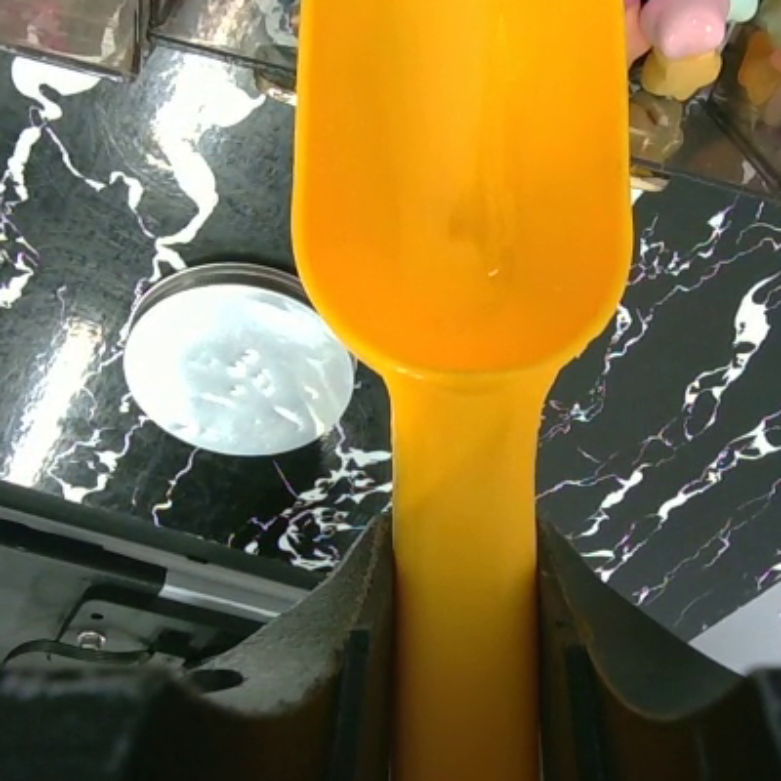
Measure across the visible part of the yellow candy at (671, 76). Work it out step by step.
Actual size ≈ 2.1 cm
Endpoints: (643, 76), (715, 76)
Size in the image = 715 − 643 = 72 px
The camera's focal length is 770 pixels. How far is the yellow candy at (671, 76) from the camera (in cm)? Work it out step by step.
Distance = focal length × actual size ÷ size in the image = 770 × 2.1 ÷ 72 = 22.5 cm
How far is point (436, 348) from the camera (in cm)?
10.4
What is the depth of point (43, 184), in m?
0.240
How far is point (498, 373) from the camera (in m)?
0.104
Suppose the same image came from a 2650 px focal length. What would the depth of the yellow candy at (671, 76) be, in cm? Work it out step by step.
Distance = focal length × actual size ÷ size in the image = 2650 × 2.1 ÷ 72 = 77.3 cm
